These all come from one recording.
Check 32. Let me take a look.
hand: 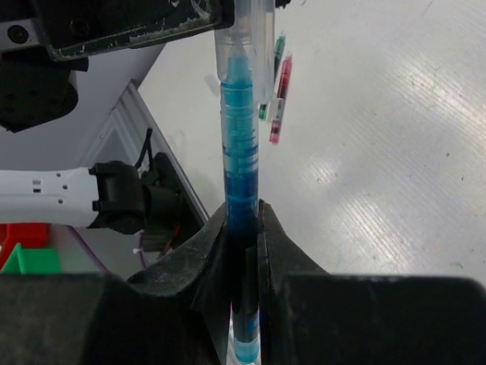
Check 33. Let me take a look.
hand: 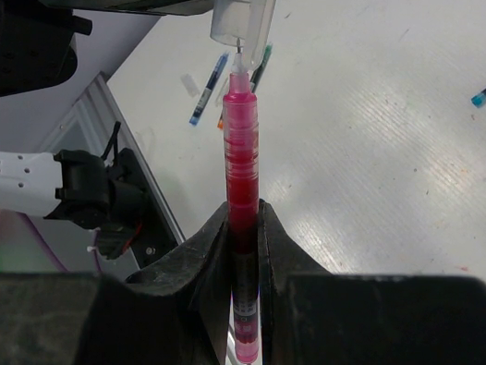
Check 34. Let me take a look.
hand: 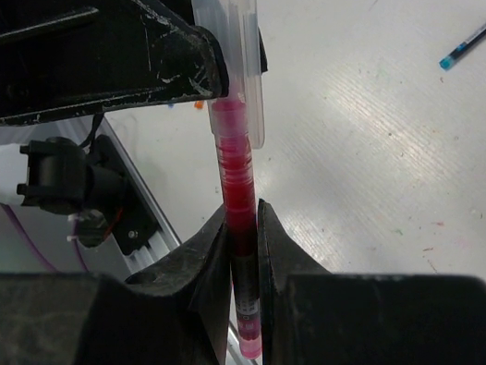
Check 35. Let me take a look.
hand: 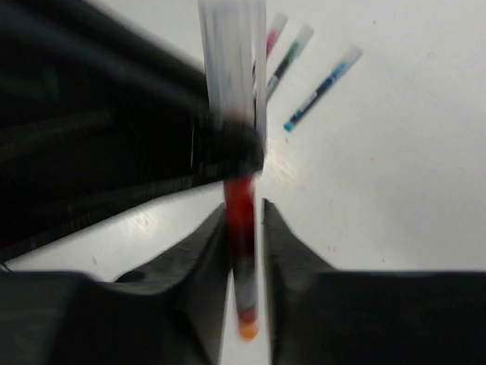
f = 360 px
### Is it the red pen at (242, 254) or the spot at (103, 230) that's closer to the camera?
the red pen at (242, 254)

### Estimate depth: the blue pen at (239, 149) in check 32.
9.7 cm

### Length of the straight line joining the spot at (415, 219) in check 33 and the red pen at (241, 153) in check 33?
31.6 cm

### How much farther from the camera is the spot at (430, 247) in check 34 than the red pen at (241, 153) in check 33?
24.5 cm

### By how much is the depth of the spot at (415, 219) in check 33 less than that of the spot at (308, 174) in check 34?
5.9 cm

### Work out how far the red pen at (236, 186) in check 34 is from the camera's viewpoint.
10.3 cm

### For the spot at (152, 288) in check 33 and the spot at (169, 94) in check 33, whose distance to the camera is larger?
the spot at (169, 94) in check 33

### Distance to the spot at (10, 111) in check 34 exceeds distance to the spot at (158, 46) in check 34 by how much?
3.0 cm

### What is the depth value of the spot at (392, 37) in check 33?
40.6 cm

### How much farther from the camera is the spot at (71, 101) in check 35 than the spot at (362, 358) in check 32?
4.4 cm

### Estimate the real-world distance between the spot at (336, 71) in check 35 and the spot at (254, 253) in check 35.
38.5 cm

